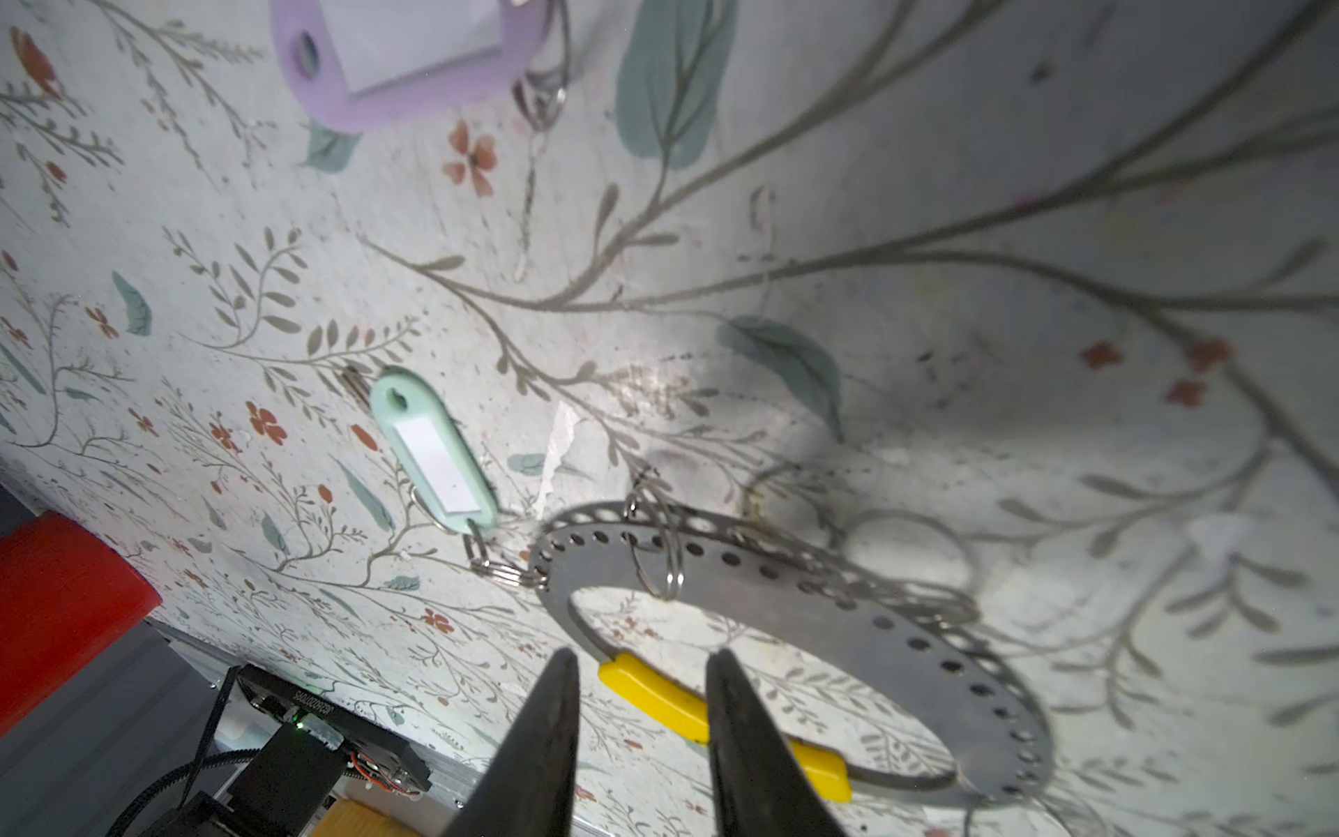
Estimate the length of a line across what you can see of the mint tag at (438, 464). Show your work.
True span ≈ 5.1 cm
Opposite edges: (385, 369), (480, 537)
Span in pixels = √((480 − 385)² + (537 − 369)²) = 193 px
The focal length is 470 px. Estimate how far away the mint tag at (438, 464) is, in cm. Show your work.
Distance = focal length × true span ÷ span in pixels = 470 × 5.1 ÷ 193 = 12.4 cm
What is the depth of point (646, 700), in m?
0.151
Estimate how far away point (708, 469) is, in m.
0.096
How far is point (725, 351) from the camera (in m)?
0.081
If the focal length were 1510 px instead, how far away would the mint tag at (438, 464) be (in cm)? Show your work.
Distance = focal length × true span ÷ span in pixels = 1510 × 5.1 ÷ 193 = 39.9 cm
